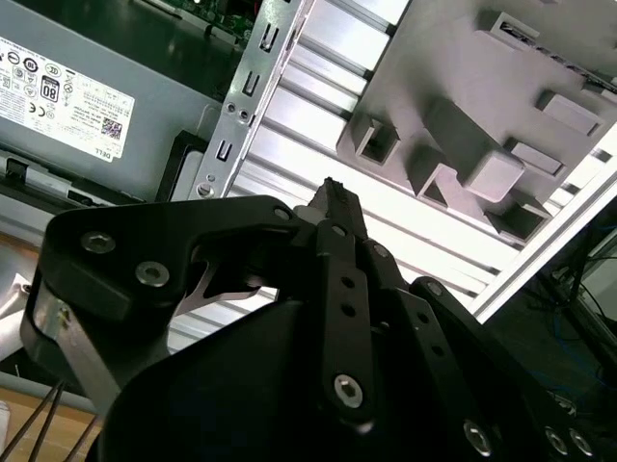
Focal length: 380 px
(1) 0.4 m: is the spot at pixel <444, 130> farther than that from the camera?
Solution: No
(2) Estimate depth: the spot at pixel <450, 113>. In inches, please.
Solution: Around 12.4 in
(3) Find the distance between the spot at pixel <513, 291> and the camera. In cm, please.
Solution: Around 45.7 cm
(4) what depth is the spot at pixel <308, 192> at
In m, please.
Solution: Around 0.399 m
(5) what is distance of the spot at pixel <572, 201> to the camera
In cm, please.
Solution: Around 39.3 cm
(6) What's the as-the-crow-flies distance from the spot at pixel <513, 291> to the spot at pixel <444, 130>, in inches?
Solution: Around 10.1 in
